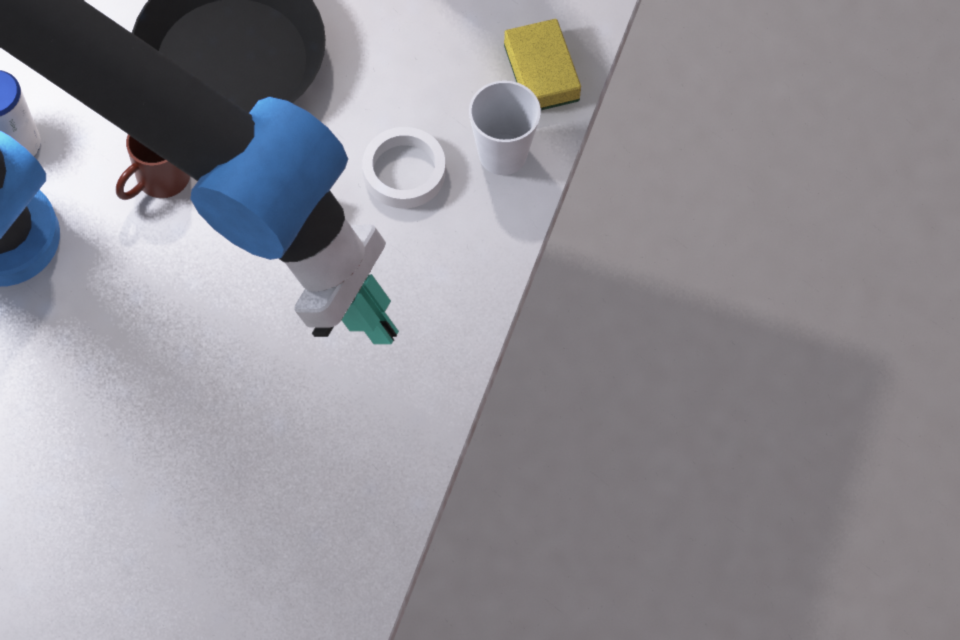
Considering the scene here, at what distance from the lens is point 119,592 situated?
2050 millimetres

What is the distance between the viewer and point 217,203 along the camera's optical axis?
5.441 ft

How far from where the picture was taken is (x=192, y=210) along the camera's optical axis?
225.3 cm

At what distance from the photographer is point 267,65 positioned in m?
2.337

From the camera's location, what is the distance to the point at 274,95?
2.318 metres

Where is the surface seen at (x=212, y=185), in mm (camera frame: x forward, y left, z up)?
(1641, 234, 118)

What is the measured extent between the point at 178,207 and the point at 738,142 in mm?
1307

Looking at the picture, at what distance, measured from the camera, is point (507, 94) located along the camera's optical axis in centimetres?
223.4

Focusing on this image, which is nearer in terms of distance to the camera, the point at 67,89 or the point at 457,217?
the point at 67,89

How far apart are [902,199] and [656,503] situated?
71.0 cm

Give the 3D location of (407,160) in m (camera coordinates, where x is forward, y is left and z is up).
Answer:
(2.285, 0.088, 0.194)

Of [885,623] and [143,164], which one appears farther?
[885,623]

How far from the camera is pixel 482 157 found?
2256mm

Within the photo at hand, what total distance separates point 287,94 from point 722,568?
1.098m

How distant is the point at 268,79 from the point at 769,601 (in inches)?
46.42

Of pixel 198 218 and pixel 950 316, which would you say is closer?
pixel 198 218

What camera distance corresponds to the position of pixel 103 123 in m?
2.303
